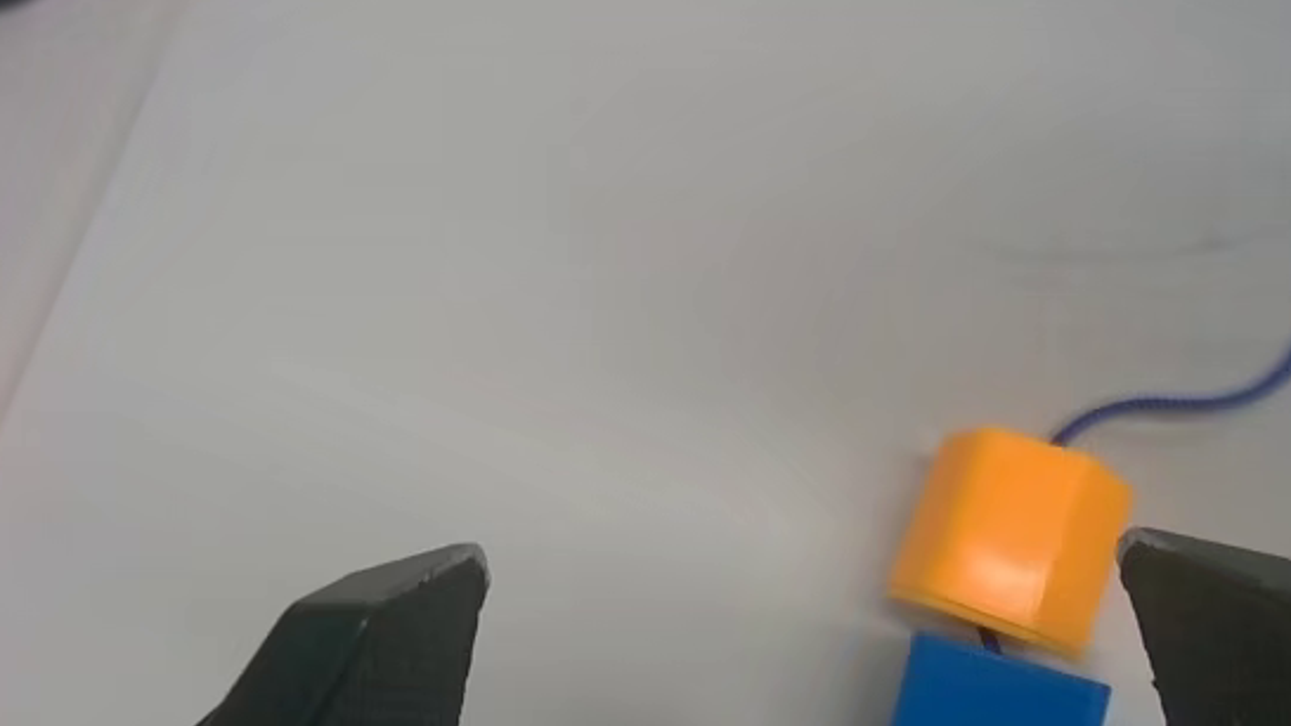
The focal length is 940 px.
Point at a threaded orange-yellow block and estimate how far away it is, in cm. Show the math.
Position in the image: (1017, 521)
Edges: (983, 625), (1043, 443)
Apparent size = √((1043 − 983)² + (625 − 443)²) = 192 px
Actual size ≈ 3.7 cm
Depth = focal length × actual size ÷ apparent size = 940 × 3.7 ÷ 192 = 18.1 cm
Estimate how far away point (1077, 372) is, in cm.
19.8
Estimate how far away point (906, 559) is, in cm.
19.3
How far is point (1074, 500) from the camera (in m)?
0.176
